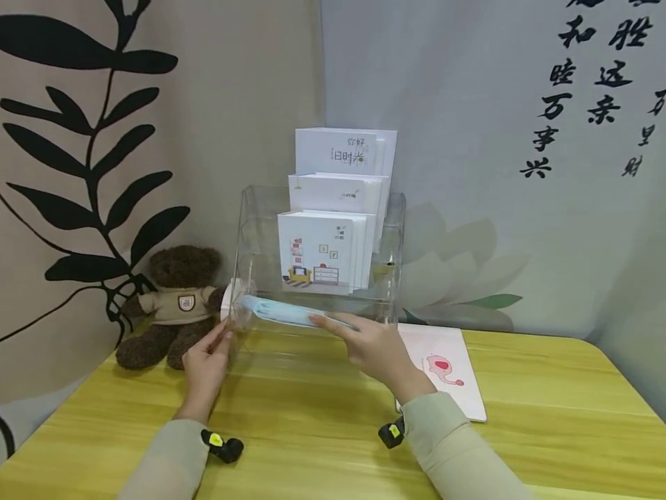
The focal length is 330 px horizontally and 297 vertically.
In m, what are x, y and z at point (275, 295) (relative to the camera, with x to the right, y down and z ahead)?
(-0.140, 0.122, 0.806)

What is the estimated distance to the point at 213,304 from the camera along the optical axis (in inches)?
26.74

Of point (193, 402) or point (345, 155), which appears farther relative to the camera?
point (345, 155)

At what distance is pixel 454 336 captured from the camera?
2.300 ft

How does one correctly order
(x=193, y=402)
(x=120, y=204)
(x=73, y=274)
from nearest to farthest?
(x=193, y=402) → (x=73, y=274) → (x=120, y=204)

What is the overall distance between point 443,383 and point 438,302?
8.32 inches

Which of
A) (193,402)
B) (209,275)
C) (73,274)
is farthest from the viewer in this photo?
(209,275)

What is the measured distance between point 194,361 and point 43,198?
0.369 m

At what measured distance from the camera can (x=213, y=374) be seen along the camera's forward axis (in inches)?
20.28

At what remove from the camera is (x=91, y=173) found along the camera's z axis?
1.814 feet

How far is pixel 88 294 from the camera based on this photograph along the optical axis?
1.872ft

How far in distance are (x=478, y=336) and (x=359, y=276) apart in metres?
0.308

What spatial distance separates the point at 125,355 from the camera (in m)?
0.581

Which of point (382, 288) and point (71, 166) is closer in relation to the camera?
point (71, 166)

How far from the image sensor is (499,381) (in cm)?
60.2

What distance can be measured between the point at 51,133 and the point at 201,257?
32.6 cm

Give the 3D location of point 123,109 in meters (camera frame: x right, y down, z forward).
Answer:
(-0.347, -0.258, 0.546)

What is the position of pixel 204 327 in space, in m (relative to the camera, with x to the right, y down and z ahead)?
(-0.253, 0.170, 0.654)

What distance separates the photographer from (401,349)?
483mm

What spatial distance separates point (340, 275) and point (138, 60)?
0.510 meters

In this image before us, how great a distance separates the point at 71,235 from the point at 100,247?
6.0 cm

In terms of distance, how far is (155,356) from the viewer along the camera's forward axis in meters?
0.611

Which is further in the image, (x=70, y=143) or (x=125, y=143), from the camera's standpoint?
(x=125, y=143)
